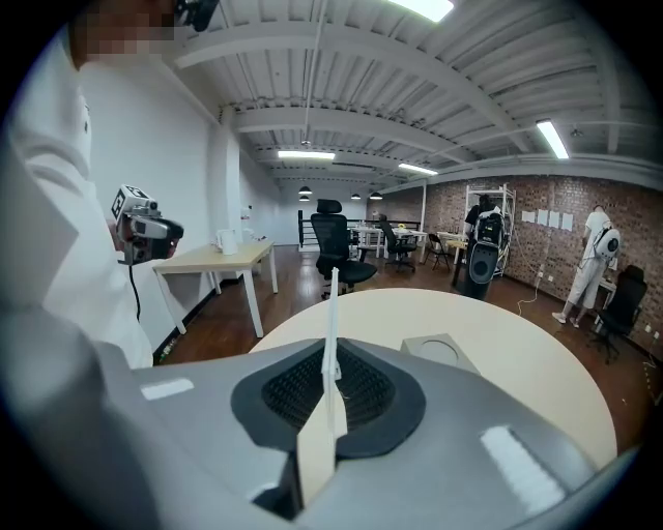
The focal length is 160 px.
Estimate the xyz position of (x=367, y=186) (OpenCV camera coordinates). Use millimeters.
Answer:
(1330, -3063, 5836)

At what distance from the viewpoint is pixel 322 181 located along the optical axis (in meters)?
5.584

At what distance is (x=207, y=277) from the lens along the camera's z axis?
181.8 centimetres

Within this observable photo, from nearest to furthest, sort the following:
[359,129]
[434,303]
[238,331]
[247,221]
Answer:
[434,303]
[238,331]
[359,129]
[247,221]

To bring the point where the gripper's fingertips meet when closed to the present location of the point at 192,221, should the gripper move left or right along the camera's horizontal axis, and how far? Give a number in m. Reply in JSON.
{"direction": "left", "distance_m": 1.700}

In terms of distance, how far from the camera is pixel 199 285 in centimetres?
162.1

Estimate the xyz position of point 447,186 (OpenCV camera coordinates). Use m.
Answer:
(3.358, -2.281, 3.805)

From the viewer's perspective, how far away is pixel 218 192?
1.852 m

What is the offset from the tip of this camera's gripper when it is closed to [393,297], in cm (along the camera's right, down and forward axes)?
(25.2, 8.8, 51.3)

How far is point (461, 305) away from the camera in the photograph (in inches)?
20.69

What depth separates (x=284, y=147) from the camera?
3372 millimetres

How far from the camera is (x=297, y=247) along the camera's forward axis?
17.007ft

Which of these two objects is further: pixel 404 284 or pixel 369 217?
pixel 369 217

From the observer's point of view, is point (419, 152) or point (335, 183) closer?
point (419, 152)

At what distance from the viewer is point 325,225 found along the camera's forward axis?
1.660 meters

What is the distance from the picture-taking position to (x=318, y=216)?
5.284 feet

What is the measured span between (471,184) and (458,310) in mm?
4519

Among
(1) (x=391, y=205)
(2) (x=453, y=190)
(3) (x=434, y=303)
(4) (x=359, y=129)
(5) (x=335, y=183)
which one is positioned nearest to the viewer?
(3) (x=434, y=303)

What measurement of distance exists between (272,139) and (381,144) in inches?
101.98

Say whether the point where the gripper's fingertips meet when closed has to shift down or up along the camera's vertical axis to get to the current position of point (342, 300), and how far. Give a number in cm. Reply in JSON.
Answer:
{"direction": "down", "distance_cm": 9.1}

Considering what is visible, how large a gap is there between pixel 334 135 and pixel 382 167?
192.2cm

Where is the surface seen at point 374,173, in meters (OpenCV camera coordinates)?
(1.496, -3.328, 5.239)

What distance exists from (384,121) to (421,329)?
327.7 centimetres

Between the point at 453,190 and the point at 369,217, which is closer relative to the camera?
the point at 453,190

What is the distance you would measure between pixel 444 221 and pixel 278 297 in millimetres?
4891

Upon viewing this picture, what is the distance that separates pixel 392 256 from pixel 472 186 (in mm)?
2856

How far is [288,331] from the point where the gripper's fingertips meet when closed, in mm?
366
